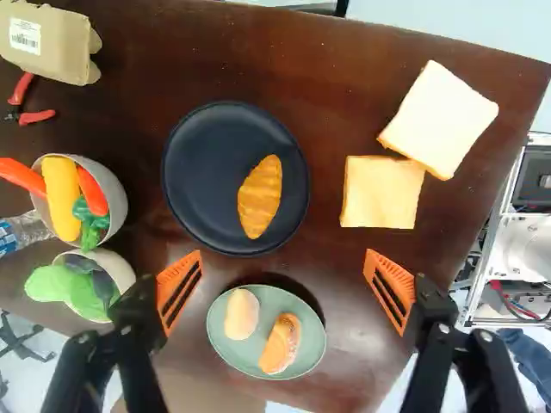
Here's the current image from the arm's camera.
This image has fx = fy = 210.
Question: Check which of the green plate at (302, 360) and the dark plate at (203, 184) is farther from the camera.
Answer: The more distant is the green plate.

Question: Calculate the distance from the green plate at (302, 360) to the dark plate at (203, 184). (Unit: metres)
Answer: I get 0.426 meters.

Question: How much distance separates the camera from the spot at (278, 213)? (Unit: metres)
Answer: 0.358 meters.

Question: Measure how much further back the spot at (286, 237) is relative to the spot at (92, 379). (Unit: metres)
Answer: About 0.267 meters further away.

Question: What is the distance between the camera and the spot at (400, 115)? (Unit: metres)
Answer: Depth: 0.267 meters.

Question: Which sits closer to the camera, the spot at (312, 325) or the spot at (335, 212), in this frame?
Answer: Closer: the spot at (335, 212)

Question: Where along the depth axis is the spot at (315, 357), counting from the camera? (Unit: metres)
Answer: About 0.439 meters from the camera.

